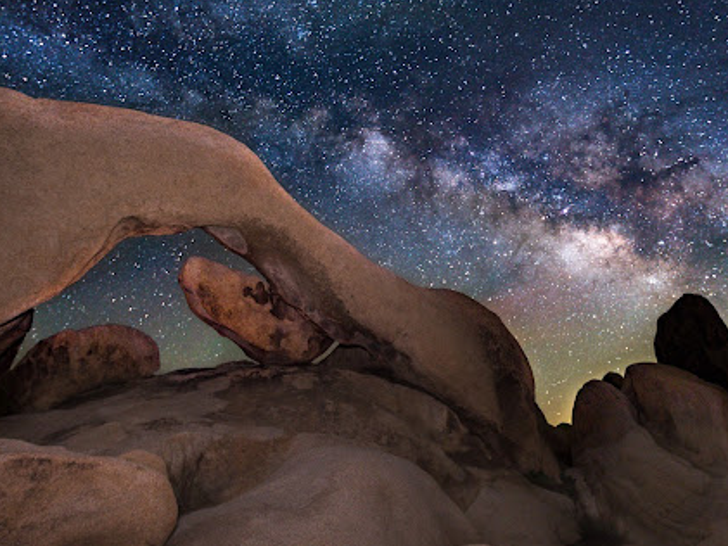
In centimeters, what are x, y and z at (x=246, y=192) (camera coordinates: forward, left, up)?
(989, 203, 142)

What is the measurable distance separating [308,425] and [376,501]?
3095mm

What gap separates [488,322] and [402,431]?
3.51 m

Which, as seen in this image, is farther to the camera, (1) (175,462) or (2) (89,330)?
(2) (89,330)

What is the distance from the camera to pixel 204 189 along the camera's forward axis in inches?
374

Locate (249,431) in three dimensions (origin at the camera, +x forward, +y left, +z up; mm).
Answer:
(9545, 1905, -2729)

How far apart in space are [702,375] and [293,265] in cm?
1431

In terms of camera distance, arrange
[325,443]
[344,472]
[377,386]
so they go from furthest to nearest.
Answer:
[377,386]
[325,443]
[344,472]

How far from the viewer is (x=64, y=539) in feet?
20.5

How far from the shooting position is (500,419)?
11682mm

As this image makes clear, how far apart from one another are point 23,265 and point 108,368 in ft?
16.5

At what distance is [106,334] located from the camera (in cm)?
1240

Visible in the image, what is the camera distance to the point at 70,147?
27.6 feet

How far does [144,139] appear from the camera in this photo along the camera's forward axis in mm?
9102

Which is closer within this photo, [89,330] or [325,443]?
[325,443]

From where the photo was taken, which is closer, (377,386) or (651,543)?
(651,543)

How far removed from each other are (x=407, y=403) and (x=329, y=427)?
1928 mm

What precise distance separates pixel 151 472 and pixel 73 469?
0.85m

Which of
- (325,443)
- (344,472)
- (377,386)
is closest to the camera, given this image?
(344,472)

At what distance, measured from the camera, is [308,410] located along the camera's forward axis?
10671 millimetres

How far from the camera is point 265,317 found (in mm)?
12929

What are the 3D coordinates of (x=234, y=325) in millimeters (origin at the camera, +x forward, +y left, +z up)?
(12855, 2907, -1227)

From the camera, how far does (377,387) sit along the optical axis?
458 inches
